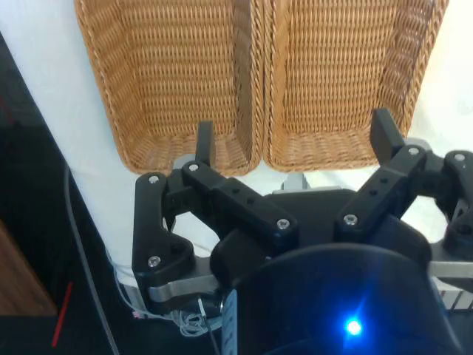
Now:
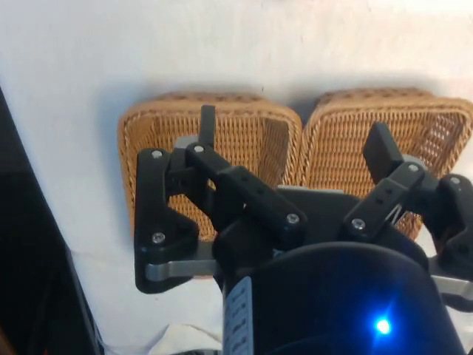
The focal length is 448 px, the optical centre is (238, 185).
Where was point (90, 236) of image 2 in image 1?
[79, 145]
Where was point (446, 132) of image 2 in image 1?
[423, 13]
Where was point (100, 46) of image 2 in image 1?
out of view
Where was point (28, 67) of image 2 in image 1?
out of view
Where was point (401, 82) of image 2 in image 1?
out of view
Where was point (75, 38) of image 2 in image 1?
out of view
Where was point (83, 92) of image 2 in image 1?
out of view
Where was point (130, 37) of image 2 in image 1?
out of view
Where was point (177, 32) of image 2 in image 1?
out of view
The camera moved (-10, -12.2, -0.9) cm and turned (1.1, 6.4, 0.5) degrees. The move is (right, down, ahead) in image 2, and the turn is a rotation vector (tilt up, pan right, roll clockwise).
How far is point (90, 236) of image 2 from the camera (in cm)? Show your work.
In image 1: (79, 145)
Lens distortion: small
Corrected for the turn = (79, 145) rotated by (-1.1, -6.4, -0.5) degrees = (20, 154)
Shift in y = 154 - 236 = -82 px
Pixels from centre = 154 - 185 = -31 px
Depth = (focal length × move down - pixels from centre × move ahead) / shift = (448 × (-12.2) - (-31) × (-0.9)) / (-82) = (-5465.6 - 27.9) / (-82) = -5493.5 / (-82) = 67.0 cm
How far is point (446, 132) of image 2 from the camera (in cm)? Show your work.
In image 1: (423, 13)
Lens distortion: small
Corrected for the turn = (423, 13) rotated by (-1.1, -6.4, -0.5) degrees = (364, 28)
Shift in y = 28 - 132 = -104 px
Pixels from centre = 28 - 185 = -157 px
Depth = (focal length × move down - pixels from centre × move ahead) / shift = (448 × (-12.2) - (-157) × (-0.9)) / (-104) = (-5465.6 - 141.3) / (-104) = -5606.9 / (-104) = 53.9 cm
